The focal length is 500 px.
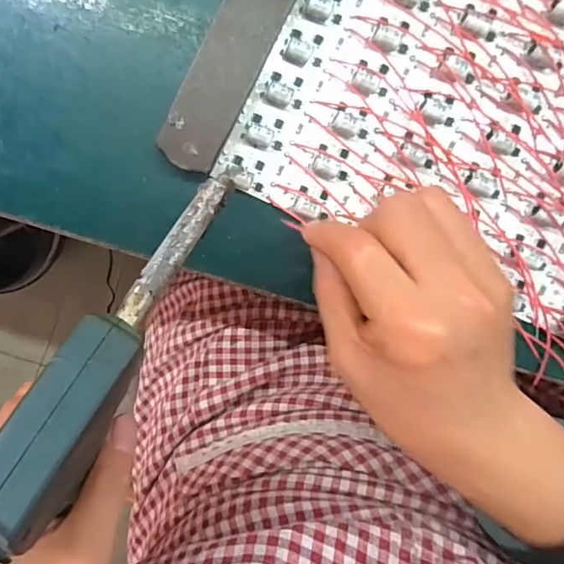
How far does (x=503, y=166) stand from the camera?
0.979 ft

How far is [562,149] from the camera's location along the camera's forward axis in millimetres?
298

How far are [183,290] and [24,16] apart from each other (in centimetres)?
25.5

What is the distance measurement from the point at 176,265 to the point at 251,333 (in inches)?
7.39

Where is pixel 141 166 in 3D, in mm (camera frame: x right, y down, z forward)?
(-80, -65, 267)

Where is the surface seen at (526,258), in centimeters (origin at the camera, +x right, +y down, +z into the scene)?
(12.7, -1.5, 29.9)

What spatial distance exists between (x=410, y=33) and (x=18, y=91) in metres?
0.22

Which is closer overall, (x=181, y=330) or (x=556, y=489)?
(x=556, y=489)

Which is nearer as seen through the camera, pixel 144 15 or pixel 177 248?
pixel 177 248

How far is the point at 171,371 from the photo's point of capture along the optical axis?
434mm

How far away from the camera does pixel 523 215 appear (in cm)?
30.6

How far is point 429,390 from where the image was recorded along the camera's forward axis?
0.22 metres

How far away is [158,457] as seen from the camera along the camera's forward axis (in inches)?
15.01

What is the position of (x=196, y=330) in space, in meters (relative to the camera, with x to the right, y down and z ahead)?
(-0.072, 0.039, 0.403)

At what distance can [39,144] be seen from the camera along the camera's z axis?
0.844ft

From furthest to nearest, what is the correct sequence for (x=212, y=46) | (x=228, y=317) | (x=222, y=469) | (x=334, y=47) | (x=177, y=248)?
(x=228, y=317) > (x=222, y=469) > (x=334, y=47) > (x=212, y=46) > (x=177, y=248)

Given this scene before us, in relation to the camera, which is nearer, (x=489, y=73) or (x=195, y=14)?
(x=195, y=14)

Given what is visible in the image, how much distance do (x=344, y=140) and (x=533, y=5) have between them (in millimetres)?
126

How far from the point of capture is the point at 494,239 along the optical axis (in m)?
0.31

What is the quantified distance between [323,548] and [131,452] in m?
0.10

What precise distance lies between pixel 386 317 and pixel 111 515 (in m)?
0.15

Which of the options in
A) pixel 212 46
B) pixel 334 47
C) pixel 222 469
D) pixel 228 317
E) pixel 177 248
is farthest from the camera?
pixel 228 317

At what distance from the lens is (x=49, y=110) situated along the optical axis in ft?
0.83
